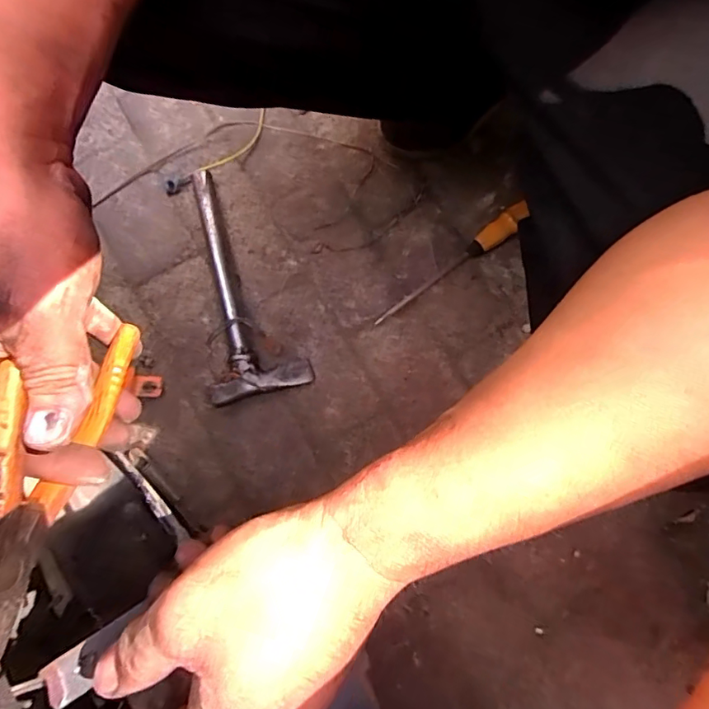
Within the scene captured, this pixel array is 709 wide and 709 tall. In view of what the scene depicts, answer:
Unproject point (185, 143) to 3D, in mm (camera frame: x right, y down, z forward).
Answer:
(-234, -300, 698)

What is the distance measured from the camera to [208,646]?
0.655ft

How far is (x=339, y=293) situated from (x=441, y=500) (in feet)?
1.547

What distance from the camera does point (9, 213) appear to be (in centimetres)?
20.0

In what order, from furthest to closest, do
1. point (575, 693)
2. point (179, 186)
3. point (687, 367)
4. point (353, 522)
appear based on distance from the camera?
1. point (179, 186)
2. point (575, 693)
3. point (353, 522)
4. point (687, 367)

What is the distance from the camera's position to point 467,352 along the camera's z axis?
2.006 ft

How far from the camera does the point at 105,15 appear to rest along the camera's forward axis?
24.2 cm

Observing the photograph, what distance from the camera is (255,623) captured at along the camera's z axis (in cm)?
19.8

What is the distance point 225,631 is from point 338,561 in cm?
4.6

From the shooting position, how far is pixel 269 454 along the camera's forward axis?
62.8 centimetres

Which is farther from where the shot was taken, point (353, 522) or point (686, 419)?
point (353, 522)

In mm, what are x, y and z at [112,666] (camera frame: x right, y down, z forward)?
(-101, 131, 238)

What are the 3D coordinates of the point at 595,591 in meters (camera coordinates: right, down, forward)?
(0.290, 0.279, 0.588)

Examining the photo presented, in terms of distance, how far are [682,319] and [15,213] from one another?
254 millimetres

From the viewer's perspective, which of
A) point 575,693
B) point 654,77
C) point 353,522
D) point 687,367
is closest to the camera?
point 687,367

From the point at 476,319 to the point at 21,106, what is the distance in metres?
0.509

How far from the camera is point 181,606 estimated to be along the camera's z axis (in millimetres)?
203

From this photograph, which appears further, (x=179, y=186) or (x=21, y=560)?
(x=179, y=186)

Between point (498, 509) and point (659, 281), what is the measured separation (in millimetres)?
105

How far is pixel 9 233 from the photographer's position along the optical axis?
20.1 cm

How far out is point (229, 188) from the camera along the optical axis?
0.687m

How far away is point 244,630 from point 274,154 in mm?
616
